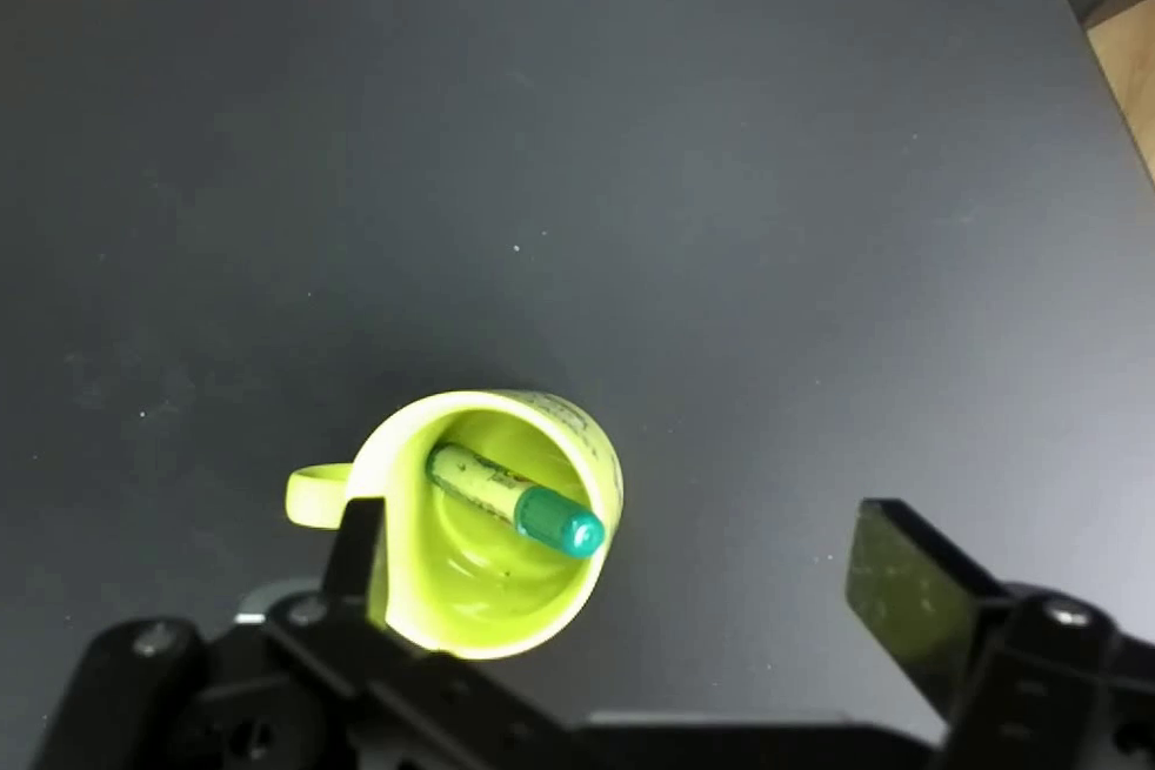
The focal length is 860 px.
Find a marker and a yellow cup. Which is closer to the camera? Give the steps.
Marker: pixel (529, 507), depth ≈ 27.2 cm
Yellow cup: pixel (487, 589), depth ≈ 34.1 cm
Compare the depths: 27.2 < 34.1
Answer: marker
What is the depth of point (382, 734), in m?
0.091
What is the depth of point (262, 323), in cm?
39.5
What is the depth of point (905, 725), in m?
0.335
